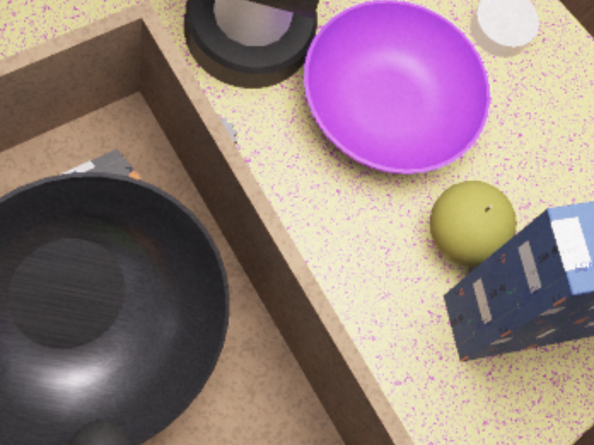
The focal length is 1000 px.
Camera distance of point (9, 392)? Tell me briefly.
66.6 cm, roughly.

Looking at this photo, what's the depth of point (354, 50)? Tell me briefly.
Roughly 82.5 cm.

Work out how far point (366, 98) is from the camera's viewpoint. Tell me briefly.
82.0 cm, roughly.

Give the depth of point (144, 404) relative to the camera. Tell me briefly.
68.6 cm from the camera.

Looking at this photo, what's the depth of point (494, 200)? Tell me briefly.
74.6 cm, roughly.

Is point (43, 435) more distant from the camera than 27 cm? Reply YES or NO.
YES

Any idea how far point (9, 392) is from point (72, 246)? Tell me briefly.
I get 10.3 cm.

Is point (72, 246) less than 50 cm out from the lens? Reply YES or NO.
NO

